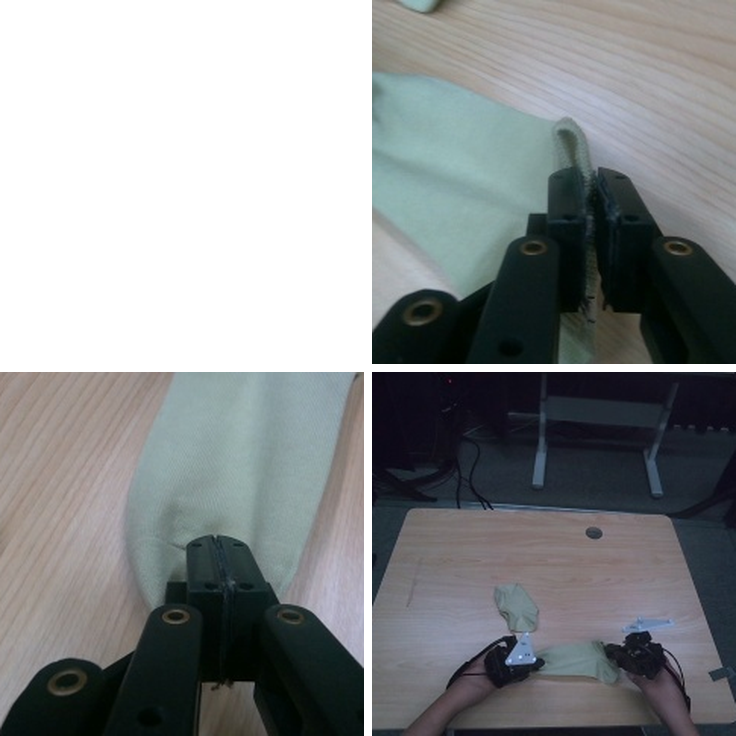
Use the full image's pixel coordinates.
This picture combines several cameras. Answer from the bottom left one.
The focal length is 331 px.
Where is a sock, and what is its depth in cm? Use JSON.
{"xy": [242, 471], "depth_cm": 11.9}
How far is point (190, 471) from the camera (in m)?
0.12
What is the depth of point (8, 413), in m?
0.16
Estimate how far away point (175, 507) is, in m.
0.11
